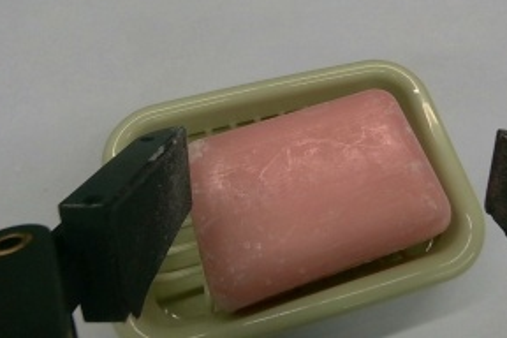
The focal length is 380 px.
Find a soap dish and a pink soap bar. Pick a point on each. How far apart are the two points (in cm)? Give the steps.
Soap dish: at (256, 106), depth ≈ 15.0 cm
Pink soap bar: at (317, 192), depth ≈ 11.7 cm
Offset in the image plane ≈ 3.6 cm
Depth offset = 15.0 − 11.7 = 3.3 cm
Distance = √(offset in the image plane² + depth offset²) = √(3.6² + 3.3²) = 4.9 cm
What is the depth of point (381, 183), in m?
0.118
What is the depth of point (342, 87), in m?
0.155
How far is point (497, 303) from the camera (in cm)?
14.7
